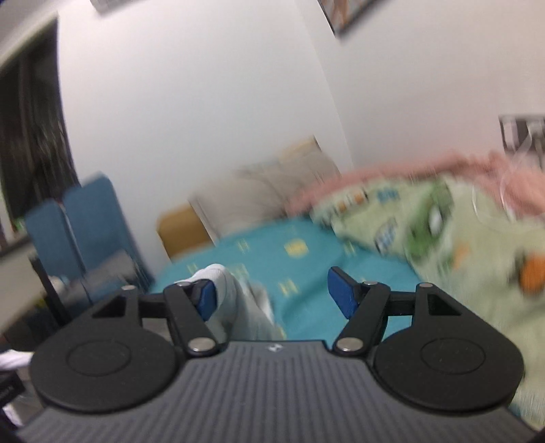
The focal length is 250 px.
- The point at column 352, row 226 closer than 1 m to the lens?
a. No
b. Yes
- b
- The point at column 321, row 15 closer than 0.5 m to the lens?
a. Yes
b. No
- b
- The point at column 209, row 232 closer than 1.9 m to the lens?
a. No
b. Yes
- b
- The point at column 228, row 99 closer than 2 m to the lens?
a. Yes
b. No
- a
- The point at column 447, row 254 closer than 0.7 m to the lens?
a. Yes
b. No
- a
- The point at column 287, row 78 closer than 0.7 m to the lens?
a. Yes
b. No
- b
